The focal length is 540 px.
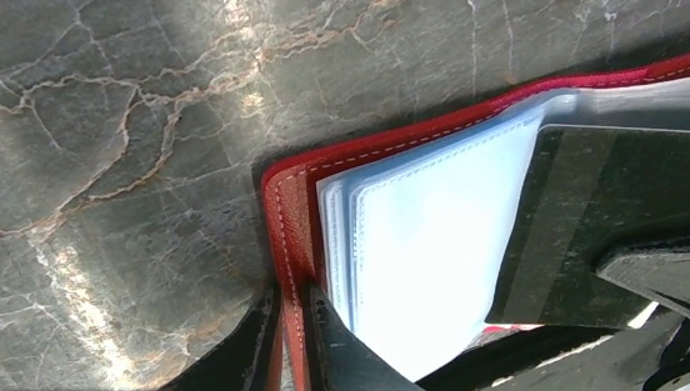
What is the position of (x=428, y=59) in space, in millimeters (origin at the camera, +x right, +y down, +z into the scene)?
(18, -30, 123)

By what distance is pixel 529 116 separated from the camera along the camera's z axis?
0.458 feet

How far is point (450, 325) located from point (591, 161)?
0.066 meters

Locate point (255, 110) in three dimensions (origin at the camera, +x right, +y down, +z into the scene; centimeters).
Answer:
(-1.9, -1.7, 11.2)

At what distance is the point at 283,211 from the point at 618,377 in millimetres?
254

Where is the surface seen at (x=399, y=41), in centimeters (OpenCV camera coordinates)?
(1.1, -3.2, 11.7)

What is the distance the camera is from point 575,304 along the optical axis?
186 millimetres

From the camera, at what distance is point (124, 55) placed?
0.309 feet

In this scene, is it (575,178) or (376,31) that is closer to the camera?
(376,31)

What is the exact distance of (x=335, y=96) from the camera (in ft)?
0.389

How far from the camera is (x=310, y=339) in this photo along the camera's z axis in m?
0.106

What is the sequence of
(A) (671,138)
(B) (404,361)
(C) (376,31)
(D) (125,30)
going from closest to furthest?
(D) (125,30) < (C) (376,31) < (A) (671,138) < (B) (404,361)

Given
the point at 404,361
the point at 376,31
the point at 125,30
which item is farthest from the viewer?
the point at 404,361

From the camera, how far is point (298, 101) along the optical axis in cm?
11.5

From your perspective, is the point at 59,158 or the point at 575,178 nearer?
the point at 59,158

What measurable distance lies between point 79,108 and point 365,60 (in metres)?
0.058

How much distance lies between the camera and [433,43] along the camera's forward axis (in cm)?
12.1

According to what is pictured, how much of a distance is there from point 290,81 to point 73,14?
4.2 cm

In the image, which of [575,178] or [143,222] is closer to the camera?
[143,222]

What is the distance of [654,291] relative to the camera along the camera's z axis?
169 millimetres

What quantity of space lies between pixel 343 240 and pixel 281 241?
0.60 inches

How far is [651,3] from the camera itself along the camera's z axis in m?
0.142

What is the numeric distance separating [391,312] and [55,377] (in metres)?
0.094
